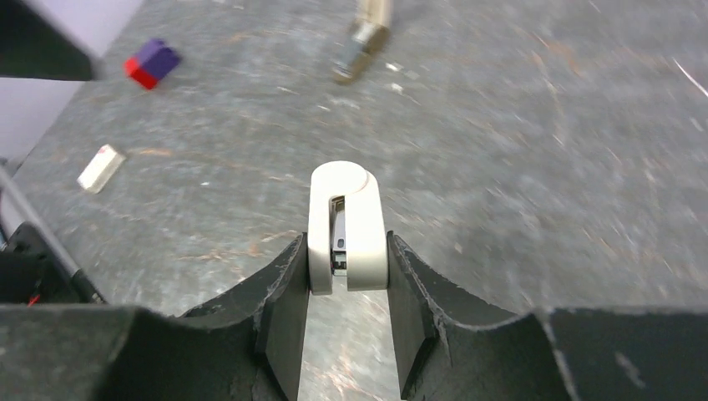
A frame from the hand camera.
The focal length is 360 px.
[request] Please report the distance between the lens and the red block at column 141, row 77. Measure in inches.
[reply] 18.4 inches.
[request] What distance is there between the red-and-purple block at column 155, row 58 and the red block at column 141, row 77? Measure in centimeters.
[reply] 3.1 centimeters.
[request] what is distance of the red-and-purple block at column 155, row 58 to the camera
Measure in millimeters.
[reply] 461 millimeters.
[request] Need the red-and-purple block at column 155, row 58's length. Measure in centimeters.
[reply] 6.2 centimeters.
